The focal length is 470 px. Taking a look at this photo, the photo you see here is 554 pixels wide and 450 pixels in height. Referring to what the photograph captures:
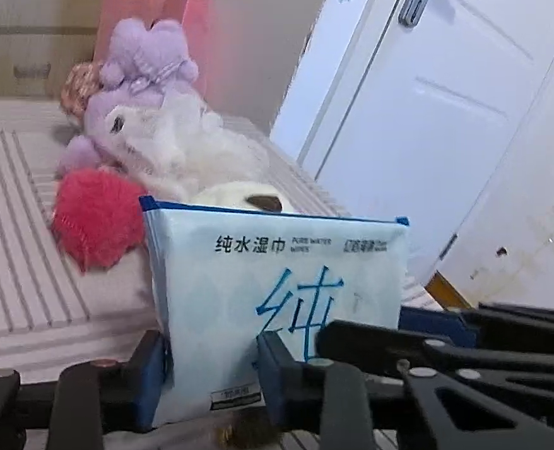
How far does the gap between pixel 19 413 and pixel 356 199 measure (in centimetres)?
96.3

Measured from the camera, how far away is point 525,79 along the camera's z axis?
1151mm

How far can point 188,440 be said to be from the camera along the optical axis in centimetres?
18.9

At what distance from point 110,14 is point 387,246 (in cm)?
90.9

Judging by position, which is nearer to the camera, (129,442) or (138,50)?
(129,442)

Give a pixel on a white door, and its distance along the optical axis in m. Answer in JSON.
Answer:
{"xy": [455, 32], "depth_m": 0.848}

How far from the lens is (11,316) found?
0.651ft

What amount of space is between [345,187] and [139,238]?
2.404 feet

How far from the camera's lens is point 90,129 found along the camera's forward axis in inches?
11.30

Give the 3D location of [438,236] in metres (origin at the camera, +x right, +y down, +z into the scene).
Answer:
(0.520, 0.034, 1.450)

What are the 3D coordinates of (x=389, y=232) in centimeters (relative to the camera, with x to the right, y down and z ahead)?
(4.6, 0.3, 18.9)

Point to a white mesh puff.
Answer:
(197, 152)

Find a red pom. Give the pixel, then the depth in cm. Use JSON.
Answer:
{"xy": [99, 218], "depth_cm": 24.1}

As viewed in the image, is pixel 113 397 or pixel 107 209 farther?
pixel 107 209

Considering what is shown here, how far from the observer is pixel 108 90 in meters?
0.284

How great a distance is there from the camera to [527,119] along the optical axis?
1327mm

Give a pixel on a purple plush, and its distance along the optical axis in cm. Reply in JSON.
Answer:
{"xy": [140, 76], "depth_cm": 28.1}

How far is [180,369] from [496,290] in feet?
5.213

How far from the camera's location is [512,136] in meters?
1.319

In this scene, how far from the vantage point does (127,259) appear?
268 mm

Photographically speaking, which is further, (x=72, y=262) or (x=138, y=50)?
(x=138, y=50)
